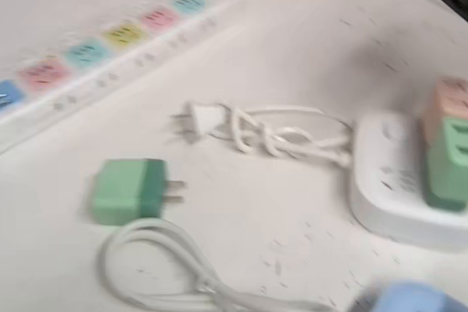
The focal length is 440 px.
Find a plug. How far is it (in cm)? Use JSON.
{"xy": [135, 189], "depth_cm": 30.5}
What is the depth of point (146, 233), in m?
0.303
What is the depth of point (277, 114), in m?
0.403
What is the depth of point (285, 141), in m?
0.361
